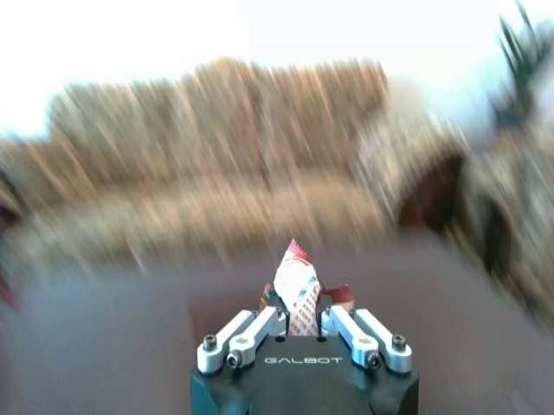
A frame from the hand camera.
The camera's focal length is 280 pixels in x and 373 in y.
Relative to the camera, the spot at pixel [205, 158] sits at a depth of 1.65 m.
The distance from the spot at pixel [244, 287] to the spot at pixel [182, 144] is 1.19 m.
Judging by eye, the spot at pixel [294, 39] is 1.85 m from the camera.
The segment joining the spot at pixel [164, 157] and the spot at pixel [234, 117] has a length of 0.45 m.
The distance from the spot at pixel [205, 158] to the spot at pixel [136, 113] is 0.44 m.
